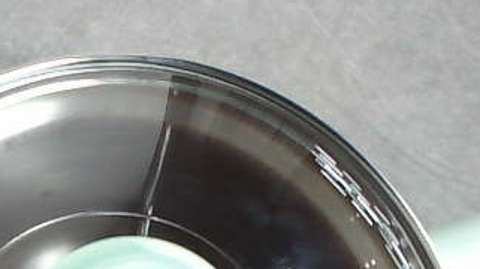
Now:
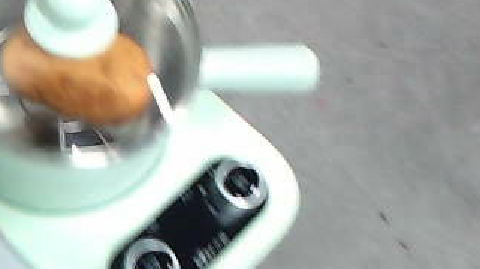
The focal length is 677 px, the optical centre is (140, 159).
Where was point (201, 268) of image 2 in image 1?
out of view
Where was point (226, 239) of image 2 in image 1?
out of view
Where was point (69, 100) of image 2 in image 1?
out of view
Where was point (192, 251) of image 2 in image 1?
out of view
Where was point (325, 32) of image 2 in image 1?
[479, 50]
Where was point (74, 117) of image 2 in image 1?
out of view
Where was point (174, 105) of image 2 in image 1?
out of view
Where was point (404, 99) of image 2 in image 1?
out of view
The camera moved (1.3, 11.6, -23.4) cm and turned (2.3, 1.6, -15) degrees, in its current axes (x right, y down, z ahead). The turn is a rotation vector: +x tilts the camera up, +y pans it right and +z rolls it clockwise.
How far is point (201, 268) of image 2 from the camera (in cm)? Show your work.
Same point in image 1: out of view, so can't triangulate
Depth: about 43.4 cm
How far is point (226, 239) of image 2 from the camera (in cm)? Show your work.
Same point in image 1: out of view, so can't triangulate
Depth: about 44.4 cm
